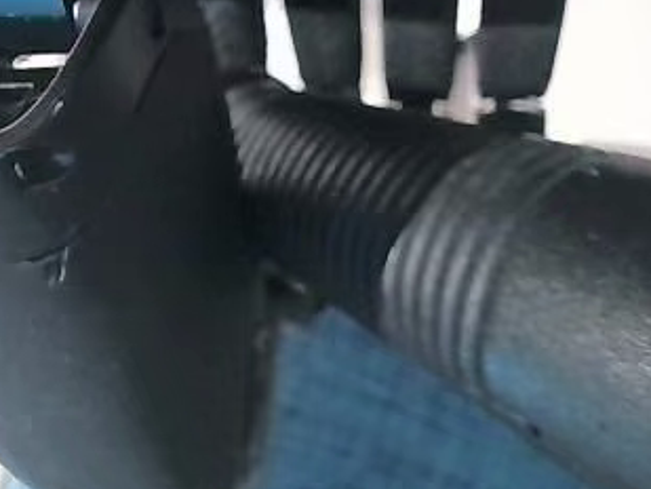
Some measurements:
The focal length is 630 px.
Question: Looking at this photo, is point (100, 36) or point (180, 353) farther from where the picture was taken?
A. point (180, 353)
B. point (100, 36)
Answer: A. point (180, 353)

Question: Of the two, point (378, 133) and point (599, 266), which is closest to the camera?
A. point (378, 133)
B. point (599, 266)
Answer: B. point (599, 266)

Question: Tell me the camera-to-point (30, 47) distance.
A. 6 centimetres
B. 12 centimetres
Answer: A. 6 centimetres

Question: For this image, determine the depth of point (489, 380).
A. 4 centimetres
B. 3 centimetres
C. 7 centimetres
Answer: C. 7 centimetres

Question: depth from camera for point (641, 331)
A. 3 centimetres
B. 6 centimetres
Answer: B. 6 centimetres

